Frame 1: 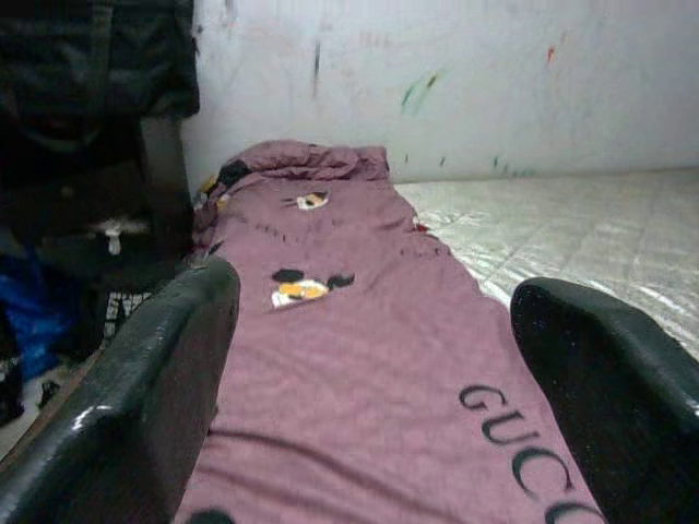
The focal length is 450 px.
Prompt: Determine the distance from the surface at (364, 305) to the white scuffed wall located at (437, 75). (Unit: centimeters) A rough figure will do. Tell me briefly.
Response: Estimated: 101 cm.

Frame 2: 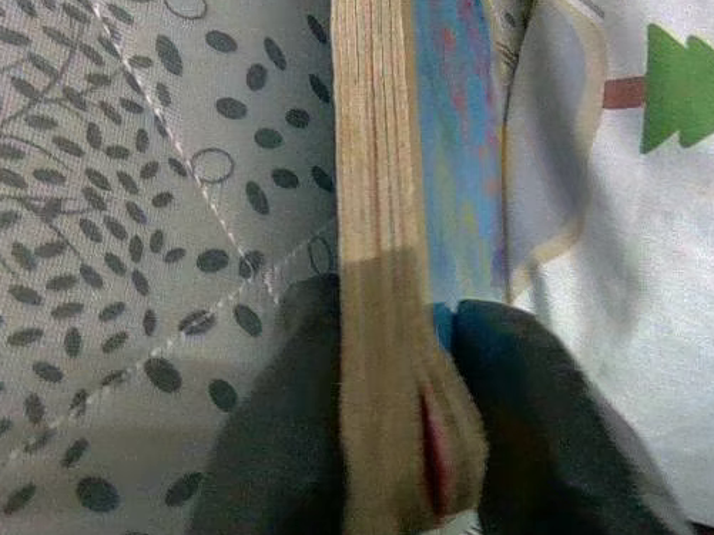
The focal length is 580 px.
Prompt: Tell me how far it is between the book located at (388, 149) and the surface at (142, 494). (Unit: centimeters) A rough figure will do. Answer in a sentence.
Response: I get 6 cm.

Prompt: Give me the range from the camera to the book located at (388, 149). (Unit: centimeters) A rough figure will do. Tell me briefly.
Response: Depth: 8 cm.

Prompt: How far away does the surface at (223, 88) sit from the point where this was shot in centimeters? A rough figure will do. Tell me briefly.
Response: 11 cm from the camera.

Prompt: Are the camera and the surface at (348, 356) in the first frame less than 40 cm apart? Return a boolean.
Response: False

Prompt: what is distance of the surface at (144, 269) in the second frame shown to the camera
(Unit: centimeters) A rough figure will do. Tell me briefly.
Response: Looks like 10 cm.

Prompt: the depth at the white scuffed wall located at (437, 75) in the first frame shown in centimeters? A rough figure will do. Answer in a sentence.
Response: The camera is 138 cm from the white scuffed wall located at (437, 75) in the first frame shown.

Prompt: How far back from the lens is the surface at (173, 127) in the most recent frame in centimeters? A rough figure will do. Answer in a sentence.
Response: It's about 11 cm away.

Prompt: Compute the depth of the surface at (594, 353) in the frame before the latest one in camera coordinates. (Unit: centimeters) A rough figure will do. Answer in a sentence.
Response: It's roughly 7 cm from the lens.

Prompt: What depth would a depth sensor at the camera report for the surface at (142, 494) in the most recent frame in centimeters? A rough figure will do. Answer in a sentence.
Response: I'd say 9 cm.

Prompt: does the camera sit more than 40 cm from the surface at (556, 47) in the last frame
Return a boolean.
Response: False

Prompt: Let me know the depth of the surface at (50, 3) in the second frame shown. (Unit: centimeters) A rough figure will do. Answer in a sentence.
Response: The depth is 10 cm.

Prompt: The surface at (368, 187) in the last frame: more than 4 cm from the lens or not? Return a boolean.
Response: True

